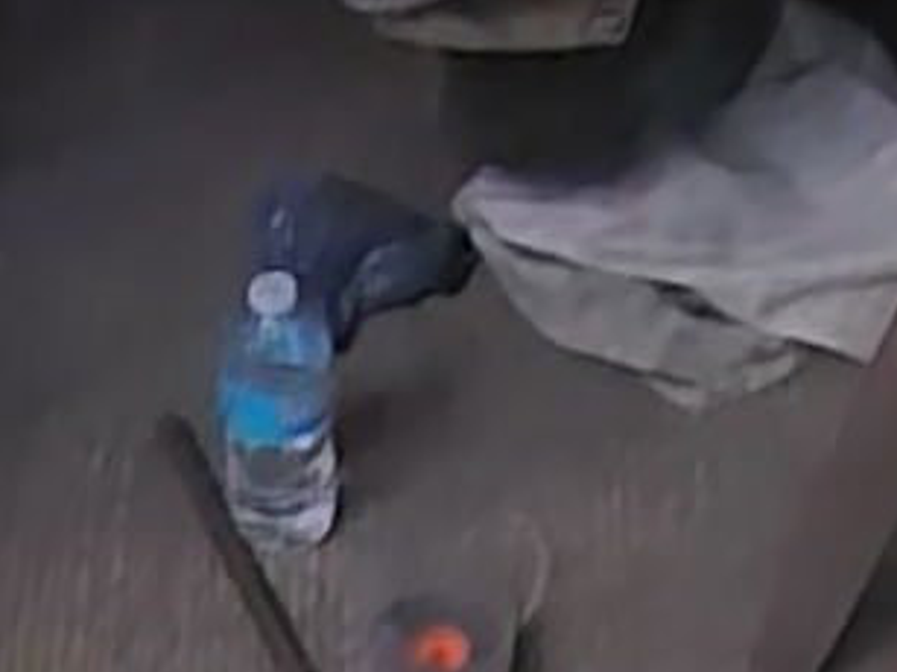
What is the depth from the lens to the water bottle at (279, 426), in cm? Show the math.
Edge pixels: (270, 269), (282, 550)
Real span parallel to the image plane ≈ 20.3 cm
Span in the image = √((282 − 270)² + (550 − 269)²) = 281 px
Focal length ≈ 2220 px
Distance from the camera = focal length × real span / span in the image = 2220 × 20.3 / 281 = 160.4 cm
